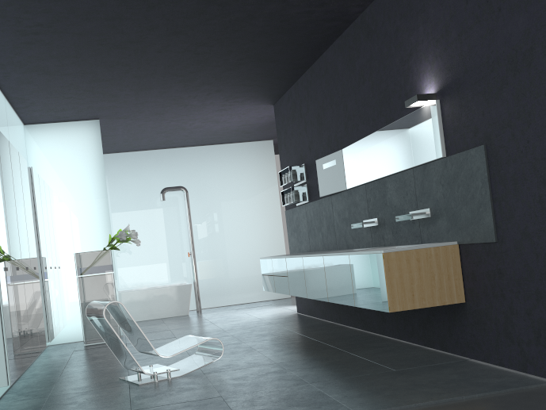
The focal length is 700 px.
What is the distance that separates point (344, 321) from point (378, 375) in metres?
3.86

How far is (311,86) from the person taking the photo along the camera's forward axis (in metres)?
10.4

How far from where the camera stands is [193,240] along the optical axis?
15451 mm

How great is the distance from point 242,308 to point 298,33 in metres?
7.67

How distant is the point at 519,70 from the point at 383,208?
302 cm

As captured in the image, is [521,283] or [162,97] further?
[162,97]

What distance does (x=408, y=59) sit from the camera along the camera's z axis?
23.4ft

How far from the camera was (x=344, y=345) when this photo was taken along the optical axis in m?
8.12

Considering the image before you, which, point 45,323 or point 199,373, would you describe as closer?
point 199,373

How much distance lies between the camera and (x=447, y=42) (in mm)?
6329

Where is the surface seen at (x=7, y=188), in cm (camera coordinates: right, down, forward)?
(-248, -16, 649)

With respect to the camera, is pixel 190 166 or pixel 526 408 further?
pixel 190 166

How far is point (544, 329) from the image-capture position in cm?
525

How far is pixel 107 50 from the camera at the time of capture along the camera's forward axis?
27.7ft

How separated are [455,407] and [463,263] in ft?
6.05

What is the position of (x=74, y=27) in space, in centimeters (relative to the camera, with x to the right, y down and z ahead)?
(-212, -189, 751)

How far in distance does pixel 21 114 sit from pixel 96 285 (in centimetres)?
297

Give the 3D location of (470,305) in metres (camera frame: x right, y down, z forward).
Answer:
(1.77, 0.91, 6.34)

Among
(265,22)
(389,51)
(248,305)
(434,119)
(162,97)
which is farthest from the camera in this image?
(248,305)

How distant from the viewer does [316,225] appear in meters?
10.8

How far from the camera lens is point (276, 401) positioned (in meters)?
5.51

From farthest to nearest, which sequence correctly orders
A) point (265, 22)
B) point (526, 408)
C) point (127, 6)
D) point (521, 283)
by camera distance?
1. point (265, 22)
2. point (127, 6)
3. point (521, 283)
4. point (526, 408)

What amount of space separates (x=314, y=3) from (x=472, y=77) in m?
2.41
